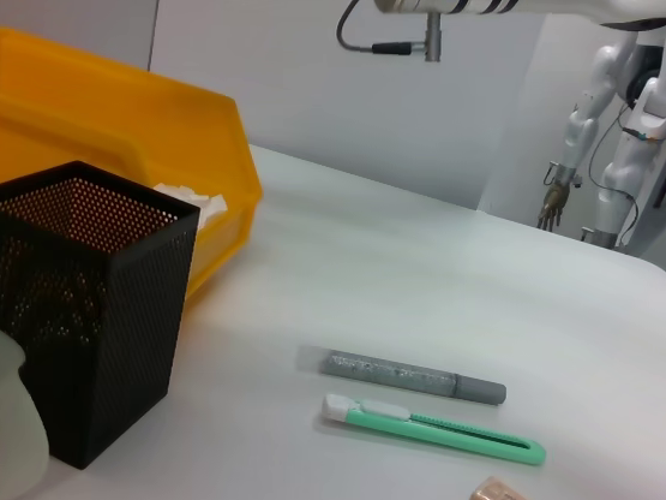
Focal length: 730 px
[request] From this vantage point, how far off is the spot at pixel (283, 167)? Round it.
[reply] 77 cm
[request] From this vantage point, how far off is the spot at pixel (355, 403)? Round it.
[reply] 40 cm
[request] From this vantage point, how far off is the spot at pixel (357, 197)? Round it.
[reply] 74 cm
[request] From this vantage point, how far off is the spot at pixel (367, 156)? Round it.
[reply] 82 cm
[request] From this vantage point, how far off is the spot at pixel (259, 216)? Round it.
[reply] 64 cm
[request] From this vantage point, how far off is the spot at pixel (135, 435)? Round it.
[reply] 35 cm
